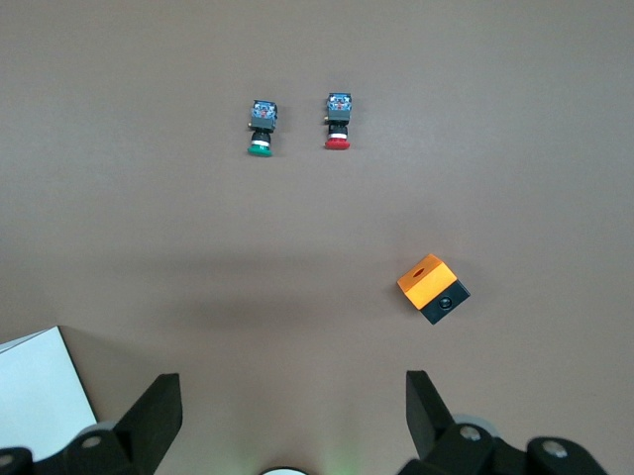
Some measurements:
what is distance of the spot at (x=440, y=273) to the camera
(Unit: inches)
21.6 inches
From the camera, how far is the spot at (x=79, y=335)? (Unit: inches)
26.1 inches
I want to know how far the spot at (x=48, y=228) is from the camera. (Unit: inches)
25.1 inches
